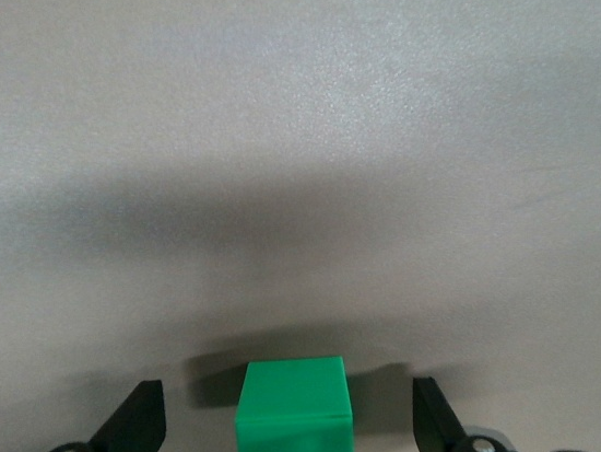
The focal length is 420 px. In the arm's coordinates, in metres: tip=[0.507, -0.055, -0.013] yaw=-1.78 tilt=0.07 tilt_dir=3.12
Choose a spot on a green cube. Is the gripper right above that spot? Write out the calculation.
Green cube: pixel (294, 410)
Going straight down, the gripper lands at: (289, 386)
Error right in the image ≈ 0.004 m
Error up in the image ≈ 0.014 m (measured parallel to the ground, though from here the point appears below the landing spot)
Image right, in the arm's axes = (cos(yaw), sin(yaw)) = (cos(-1.78), sin(-1.78)) = (-0.208, -0.978)
Image up, in the arm's axes = (-sin(yaw), cos(yaw)) = (0.978, -0.208)
Move = error right · image right + error up · image up = 0.004 · (-0.208, -0.978) + 0.014 · (0.978, -0.208) = (0.013, -0.007) m
New position = tip + move = (0.507, -0.055) + (0.013, -0.007) = (0.520, -0.062) m
Distance to move = √(0.013² + (-0.007)²) = 0.015 m
Lined up (within 0.02 m)? 0.015 < 0.02, so yes
